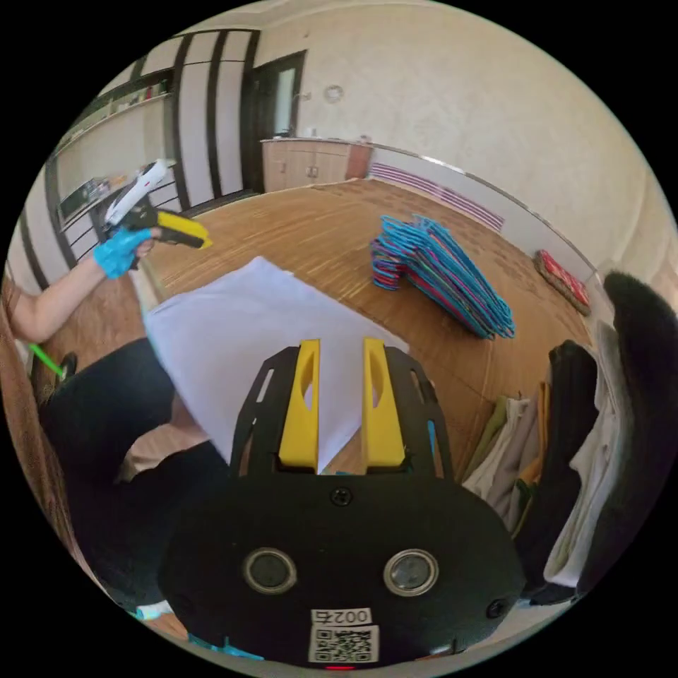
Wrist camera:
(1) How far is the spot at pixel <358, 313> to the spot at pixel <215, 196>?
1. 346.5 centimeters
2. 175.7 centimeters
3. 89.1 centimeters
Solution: 1. 346.5 centimeters
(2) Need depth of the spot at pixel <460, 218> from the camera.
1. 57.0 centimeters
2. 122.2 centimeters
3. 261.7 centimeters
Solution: 2. 122.2 centimeters
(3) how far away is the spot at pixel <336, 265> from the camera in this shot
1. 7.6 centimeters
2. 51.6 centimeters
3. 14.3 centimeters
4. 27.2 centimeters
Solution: 2. 51.6 centimeters
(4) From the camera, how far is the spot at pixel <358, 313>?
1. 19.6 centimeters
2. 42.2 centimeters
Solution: 2. 42.2 centimeters
